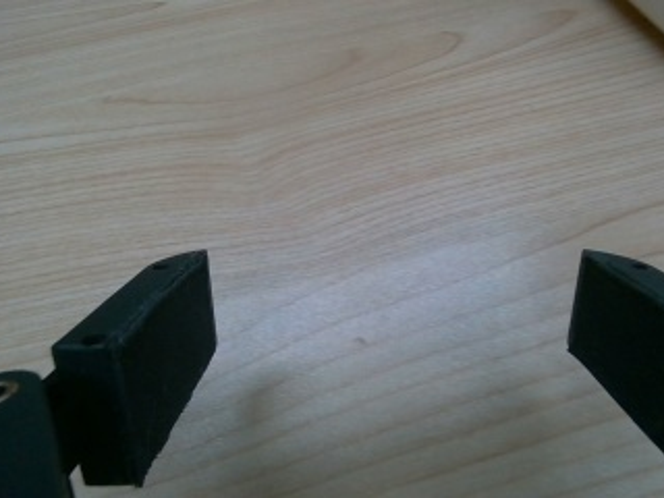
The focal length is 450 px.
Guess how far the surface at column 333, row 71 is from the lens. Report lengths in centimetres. 17 cm
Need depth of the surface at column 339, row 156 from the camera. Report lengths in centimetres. 15 cm
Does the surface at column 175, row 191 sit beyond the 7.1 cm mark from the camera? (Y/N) Y
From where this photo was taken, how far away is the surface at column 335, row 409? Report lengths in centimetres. 11 cm
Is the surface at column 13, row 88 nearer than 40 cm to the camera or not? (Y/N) Y
